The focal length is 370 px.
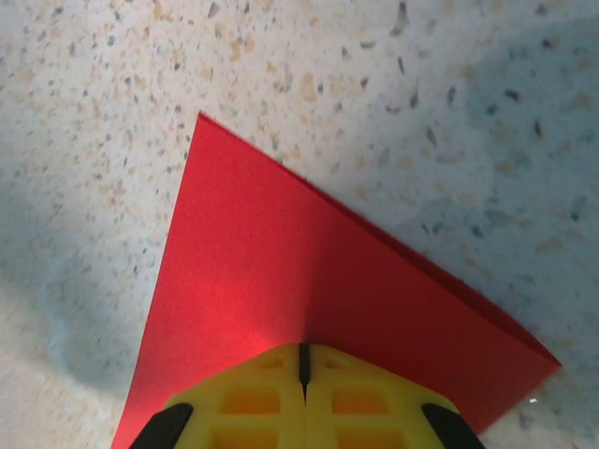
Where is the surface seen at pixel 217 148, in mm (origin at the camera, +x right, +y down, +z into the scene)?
(-22, -21, 95)

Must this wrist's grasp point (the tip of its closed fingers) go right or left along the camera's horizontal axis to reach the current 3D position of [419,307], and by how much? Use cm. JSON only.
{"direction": "right", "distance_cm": 2.4}

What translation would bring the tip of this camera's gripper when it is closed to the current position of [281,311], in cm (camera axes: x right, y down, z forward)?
(-0.7, -1.2, 0.6)

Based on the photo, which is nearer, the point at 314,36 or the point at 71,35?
the point at 314,36

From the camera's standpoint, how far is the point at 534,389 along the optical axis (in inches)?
2.78

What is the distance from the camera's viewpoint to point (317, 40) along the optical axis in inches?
2.91

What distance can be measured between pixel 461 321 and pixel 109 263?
12.2cm

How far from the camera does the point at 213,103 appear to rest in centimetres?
9.1

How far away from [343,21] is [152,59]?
2.20 inches

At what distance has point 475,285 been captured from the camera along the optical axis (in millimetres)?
71

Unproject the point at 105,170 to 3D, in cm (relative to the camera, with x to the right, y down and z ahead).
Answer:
(-6.6, -1.9, 12.2)

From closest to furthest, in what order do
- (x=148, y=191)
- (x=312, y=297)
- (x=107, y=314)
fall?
(x=312, y=297)
(x=148, y=191)
(x=107, y=314)

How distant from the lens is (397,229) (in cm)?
7.6

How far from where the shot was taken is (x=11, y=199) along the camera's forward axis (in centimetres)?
16.4

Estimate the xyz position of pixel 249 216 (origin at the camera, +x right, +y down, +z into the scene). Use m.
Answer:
(-0.013, -0.003, 0.095)

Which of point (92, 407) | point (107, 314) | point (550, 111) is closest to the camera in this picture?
point (550, 111)

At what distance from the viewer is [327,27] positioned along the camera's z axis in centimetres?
7.2

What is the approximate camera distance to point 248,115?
0.087m

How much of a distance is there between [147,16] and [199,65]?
0.021 metres

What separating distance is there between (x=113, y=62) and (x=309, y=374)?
101mm

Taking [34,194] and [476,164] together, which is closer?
[476,164]

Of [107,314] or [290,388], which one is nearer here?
[290,388]

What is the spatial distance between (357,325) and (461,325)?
0.024 m

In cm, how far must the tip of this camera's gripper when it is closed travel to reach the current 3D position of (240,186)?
4.8

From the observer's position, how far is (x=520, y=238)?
2.56 inches

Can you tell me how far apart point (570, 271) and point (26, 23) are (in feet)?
0.552

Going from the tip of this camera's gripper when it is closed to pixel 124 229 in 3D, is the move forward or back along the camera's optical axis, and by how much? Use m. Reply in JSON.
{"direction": "forward", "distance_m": 0.033}
